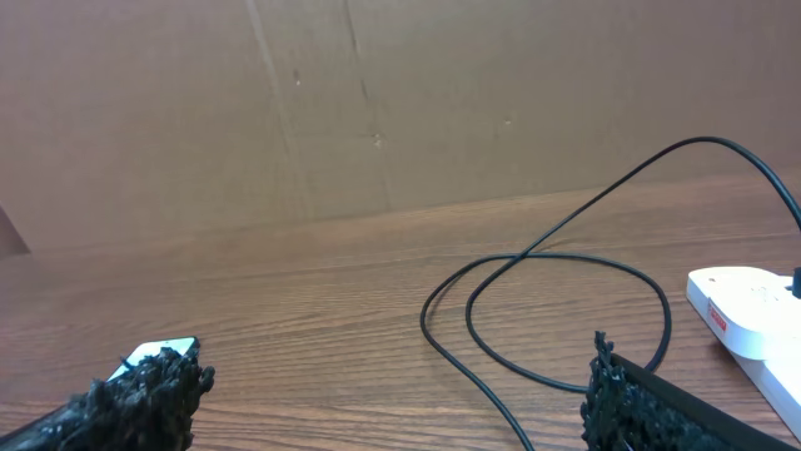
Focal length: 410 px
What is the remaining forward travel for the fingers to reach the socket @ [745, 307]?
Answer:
5.8 in
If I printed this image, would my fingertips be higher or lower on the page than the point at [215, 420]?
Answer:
higher
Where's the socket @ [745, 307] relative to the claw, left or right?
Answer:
right
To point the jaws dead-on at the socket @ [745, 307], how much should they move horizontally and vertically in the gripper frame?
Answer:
8.9 in to the right, 3.5 in down
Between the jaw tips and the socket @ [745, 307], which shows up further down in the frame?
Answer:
the jaw tips
